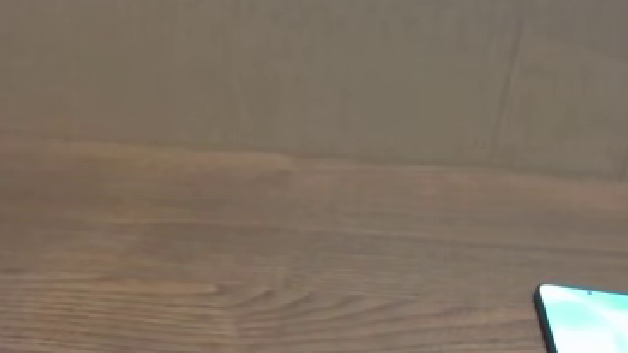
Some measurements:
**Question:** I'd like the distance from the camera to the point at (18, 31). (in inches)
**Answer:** 23in.

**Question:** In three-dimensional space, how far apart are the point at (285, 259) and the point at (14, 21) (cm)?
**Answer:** 40cm.

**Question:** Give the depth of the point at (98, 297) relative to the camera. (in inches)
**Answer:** 15in.

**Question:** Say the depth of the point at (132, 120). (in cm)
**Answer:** 63cm.

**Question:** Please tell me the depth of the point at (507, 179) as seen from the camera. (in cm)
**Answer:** 60cm.

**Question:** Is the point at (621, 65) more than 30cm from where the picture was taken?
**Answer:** Yes.

